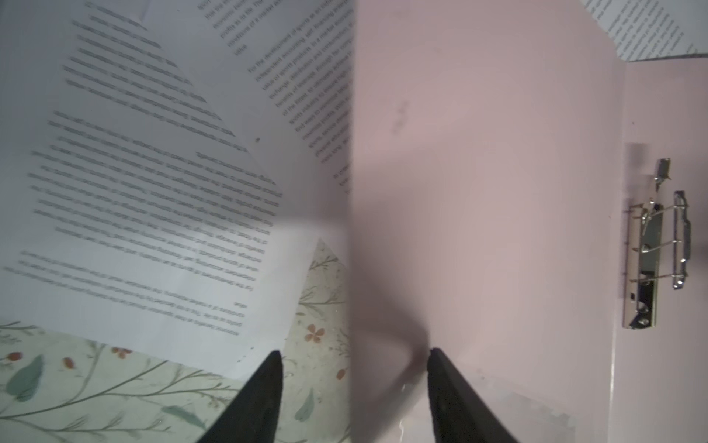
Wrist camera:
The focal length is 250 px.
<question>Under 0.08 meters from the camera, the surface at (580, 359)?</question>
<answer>no</answer>
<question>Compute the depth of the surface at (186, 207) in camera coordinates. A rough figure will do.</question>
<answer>16 centimeters</answer>
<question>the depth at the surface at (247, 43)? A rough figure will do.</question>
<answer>16 centimeters</answer>
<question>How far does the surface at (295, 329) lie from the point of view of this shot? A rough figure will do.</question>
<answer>18 centimeters</answer>
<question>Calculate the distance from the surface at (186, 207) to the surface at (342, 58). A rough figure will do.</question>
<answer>14 centimeters</answer>
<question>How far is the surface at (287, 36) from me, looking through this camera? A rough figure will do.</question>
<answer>16 centimeters</answer>
